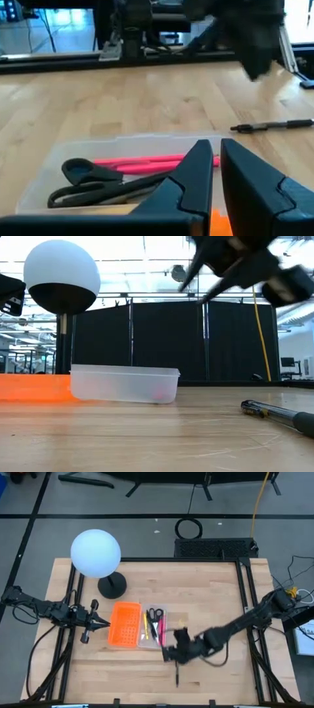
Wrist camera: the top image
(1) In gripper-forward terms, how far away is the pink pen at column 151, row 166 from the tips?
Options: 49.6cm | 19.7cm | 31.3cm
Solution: 19.7cm
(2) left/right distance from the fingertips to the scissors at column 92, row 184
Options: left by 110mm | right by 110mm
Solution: left by 110mm
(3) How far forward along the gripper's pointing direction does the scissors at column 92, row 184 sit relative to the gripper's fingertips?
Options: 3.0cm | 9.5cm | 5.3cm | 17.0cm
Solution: 17.0cm
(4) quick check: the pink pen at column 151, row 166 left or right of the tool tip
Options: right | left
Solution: left
